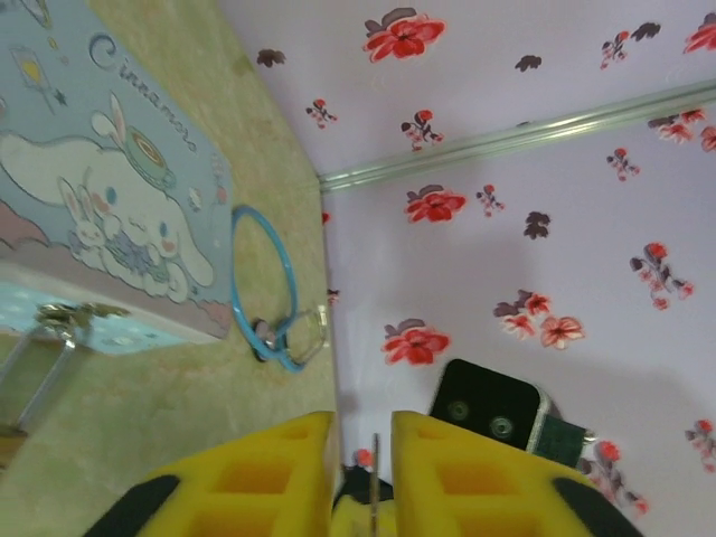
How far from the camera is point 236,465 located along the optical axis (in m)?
0.07

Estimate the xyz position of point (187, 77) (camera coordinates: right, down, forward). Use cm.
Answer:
(-16.7, -18.7, 42.8)

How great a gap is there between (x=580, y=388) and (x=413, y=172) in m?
0.50

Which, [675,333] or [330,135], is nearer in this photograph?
[675,333]

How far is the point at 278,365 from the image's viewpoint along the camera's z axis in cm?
50.6

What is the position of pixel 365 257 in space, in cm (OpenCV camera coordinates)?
(1.4, -2.0, 86.2)

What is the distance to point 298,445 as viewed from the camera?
0.241 feet

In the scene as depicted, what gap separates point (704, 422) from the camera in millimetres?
633

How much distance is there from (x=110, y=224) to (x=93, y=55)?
7.6cm

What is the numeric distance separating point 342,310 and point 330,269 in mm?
91

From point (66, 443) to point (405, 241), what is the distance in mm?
689

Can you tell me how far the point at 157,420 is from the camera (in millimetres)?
294

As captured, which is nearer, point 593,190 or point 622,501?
point 622,501

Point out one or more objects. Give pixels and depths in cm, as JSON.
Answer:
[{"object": "tin", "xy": [101, 212], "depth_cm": 17.9}, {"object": "stethoscope", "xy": [290, 276], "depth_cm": 59.3}, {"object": "padlock", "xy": [66, 317], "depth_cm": 18.7}, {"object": "table", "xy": [189, 414], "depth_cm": 32.9}]

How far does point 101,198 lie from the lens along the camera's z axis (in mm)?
181

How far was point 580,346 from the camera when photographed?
711 millimetres

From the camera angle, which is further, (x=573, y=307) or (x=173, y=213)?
(x=573, y=307)

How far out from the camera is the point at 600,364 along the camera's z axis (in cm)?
69.5
